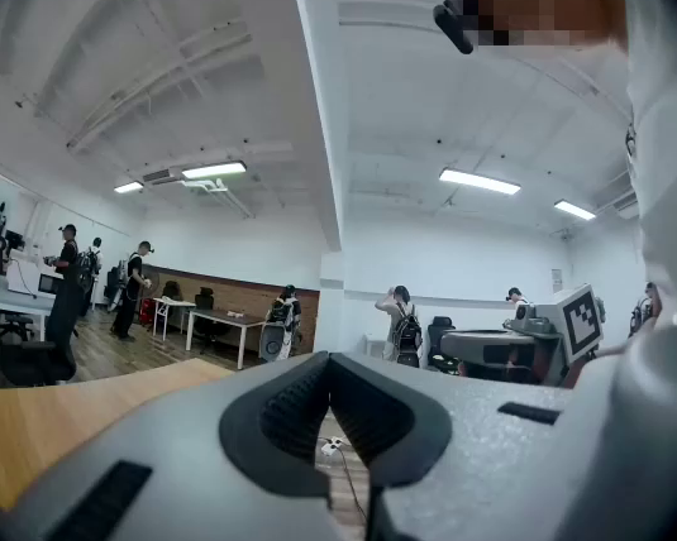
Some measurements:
**Question:** Looking at this photo, what's the depth of the spot at pixel (177, 215), in m? Roughly is fine.
**Answer:** 3.8

**Question:** Let me know whether the spot at pixel (422, 178) is farther from the camera than 1 m. Answer yes or no.
**Answer:** Yes

**Question:** So is the spot at pixel (228, 176) further from the camera than 1.3 m, would you say? Answer yes or no.
**Answer:** Yes

**Question:** How far does the spot at pixel (371, 230) lie from the point of view of this shot, in m? Roughly is fine.
**Answer:** 3.6

**Question:** Straight-line distance, the spot at pixel (228, 176) to the spot at pixel (218, 207), in m? Roughly is fine.
**Answer:** 1.2

